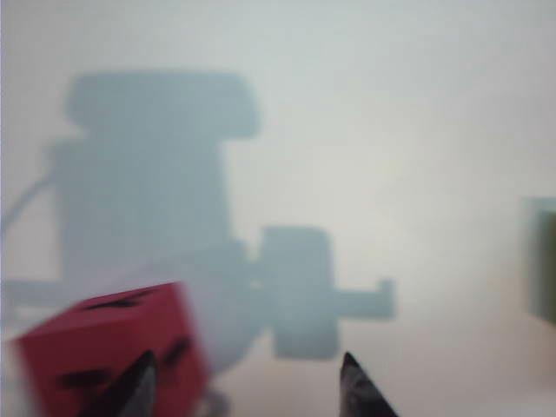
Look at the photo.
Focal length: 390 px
the point at (241, 62) distance to camera (mm) = 179
the point at (447, 367) to the point at (387, 54) dist (mm) = 146
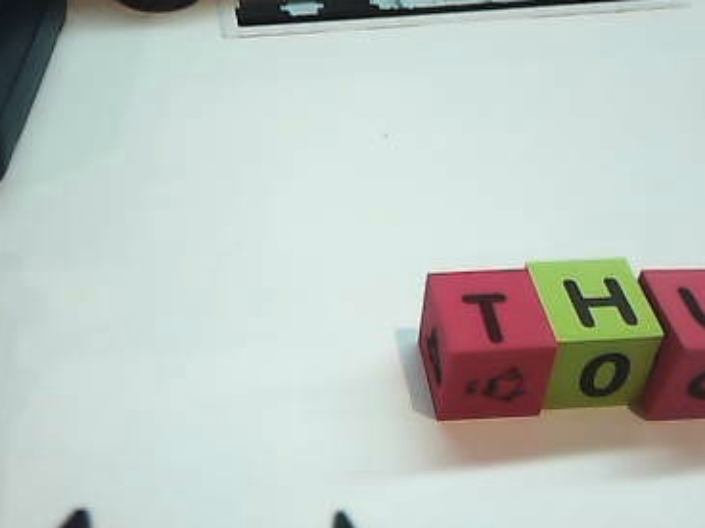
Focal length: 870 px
the point at (491, 280) distance to camera (mm) = 427
the point at (585, 387) to the point at (546, 274) dist (mm) = 56
